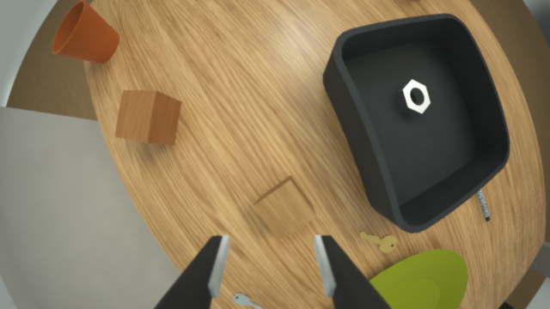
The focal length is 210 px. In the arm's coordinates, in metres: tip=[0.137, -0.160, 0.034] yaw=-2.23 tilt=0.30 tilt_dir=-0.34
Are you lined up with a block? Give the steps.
Block: at (285, 208)
Going straight down, the gripper lands at: (281, 200)
Error right in the picture: about 0.004 m
Error up in the picture: about -0.007 m
Picture right, in the arm's axes = (cos(yaw), sin(yaw)) = (cos(-2.23), sin(-2.23)) = (-0.612, -0.790)
Picture up, in the arm's axes = (-sin(yaw), cos(yaw)) = (0.790, -0.612)
Move = error right * picture right + error up * picture up = 0.004 * (-0.612, -0.790) + (-0.007) * (0.790, -0.612) = (-0.008, 0.001) m
New position = tip + move = (0.137, -0.160) + (-0.008, 0.001) = (0.129, -0.159) m
Length of the move = sqrt((-0.008)^2 + 0.001^2) = 0.008 m
Lined up (within 0.02 m)? 0.008 < 0.02, so yes
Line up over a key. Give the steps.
Key: at (381, 242)
Going straight down, the gripper lands at: (281, 200)
Error right in the picture: about 0.110 m
Error up in the picture: about -0.060 m
Picture right, in the arm's axes = (cos(yaw), sin(yaw)) = (cos(-2.23), sin(-2.23)) = (-0.612, -0.790)
Picture up, in the arm's axes = (-sin(yaw), cos(yaw)) = (0.790, -0.612)
Move = error right * picture right + error up * picture up = 0.110 * (-0.612, -0.790) + (-0.060) * (0.790, -0.612) = (-0.115, -0.050) m
New position = tip + move = (0.137, -0.160) + (-0.115, -0.050) = (0.022, -0.210) m
Length of the move = sqrt((-0.115)^2 + (-0.050)^2) = 0.125 m
Lined up before the move (within 0.02 m)? 0.125 >= 0.02, so no
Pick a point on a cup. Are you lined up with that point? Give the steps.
Cup: at (88, 36)
Going straight down, the gripper lands at: (281, 200)
Error right in the picture: about -0.252 m
Error up in the picture: about 0.194 m
Picture right, in the arm's axes = (cos(yaw), sin(yaw)) = (cos(-2.23), sin(-2.23)) = (-0.612, -0.790)
Picture up, in the arm's axes = (-sin(yaw), cos(yaw)) = (0.790, -0.612)
Move = error right * picture right + error up * picture up = -0.252 * (-0.612, -0.790) + 0.194 * (0.790, -0.612) = (0.307, 0.080) m
New position = tip + move = (0.137, -0.160) + (0.307, 0.080) = (0.444, -0.080) m
Length of the move = sqrt(0.307^2 + 0.080^2) = 0.317 m
Lined up (within 0.02 m)? 0.317 >= 0.02, so no
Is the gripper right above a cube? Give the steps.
Cube: at (148, 117)
Going straight down, the gripper lands at: (281, 200)
Error right in the picture: about -0.123 m
Error up in the picture: about 0.073 m
Picture right, in the arm's axes = (cos(yaw), sin(yaw)) = (cos(-2.23), sin(-2.23)) = (-0.612, -0.790)
Picture up, in the arm's axes = (-sin(yaw), cos(yaw)) = (0.790, -0.612)
Move = error right * picture right + error up * picture up = -0.123 * (-0.612, -0.790) + 0.073 * (0.790, -0.612) = (0.133, 0.052) m
New position = tip + move = (0.137, -0.160) + (0.133, 0.052) = (0.270, -0.108) m
Length of the move = sqrt(0.133^2 + 0.052^2) = 0.143 m
Lined up (within 0.02 m)? 0.143 >= 0.02, so no
